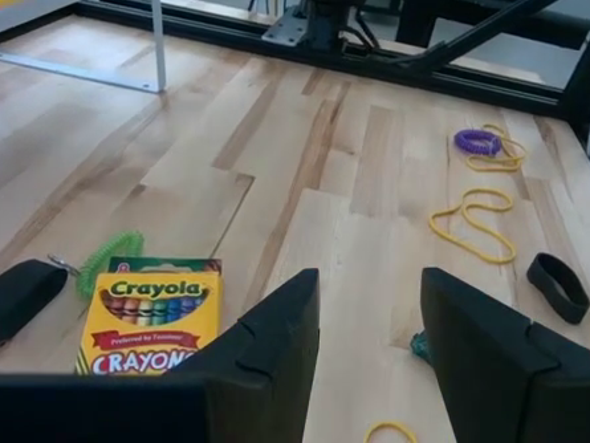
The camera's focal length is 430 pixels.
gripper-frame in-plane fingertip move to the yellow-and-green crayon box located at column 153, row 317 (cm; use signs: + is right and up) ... [-11, -9]
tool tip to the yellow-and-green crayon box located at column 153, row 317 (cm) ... 18
